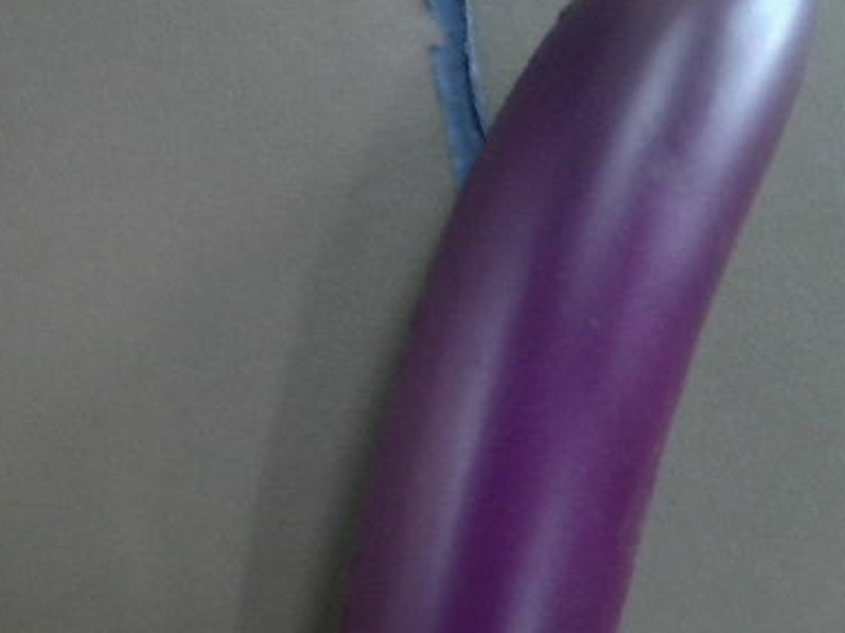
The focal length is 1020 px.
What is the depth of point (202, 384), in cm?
17.1
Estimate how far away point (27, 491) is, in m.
0.167
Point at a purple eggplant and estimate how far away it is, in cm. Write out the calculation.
Location: (589, 237)
Opposite edges: (392, 396), (653, 472)
Apparent size = sqrt((653 - 392)**2 + (472 - 396)**2) = 272 px
True size ~ 3.9 cm
Distance = focal length * true size / apparent size = 1020 * 3.9 / 272 = 14.6 cm
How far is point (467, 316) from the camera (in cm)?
14.4
